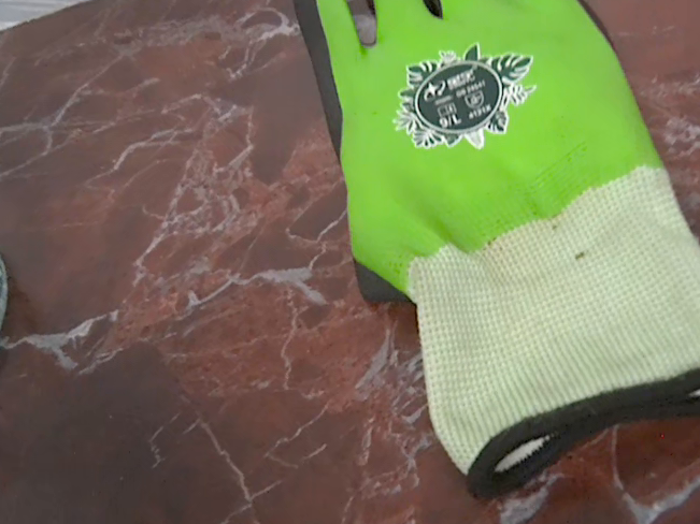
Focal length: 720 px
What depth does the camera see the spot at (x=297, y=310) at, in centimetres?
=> The camera is 23.4 cm from the spot at (x=297, y=310).
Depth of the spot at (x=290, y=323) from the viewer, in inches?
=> Around 9.1 in.
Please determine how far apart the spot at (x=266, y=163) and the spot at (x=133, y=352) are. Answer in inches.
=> About 3.2 in.
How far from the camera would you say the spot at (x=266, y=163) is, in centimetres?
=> About 28.4 cm from the camera.
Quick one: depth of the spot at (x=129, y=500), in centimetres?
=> The depth is 21.4 cm.
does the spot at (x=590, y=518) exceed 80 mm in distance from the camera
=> Yep
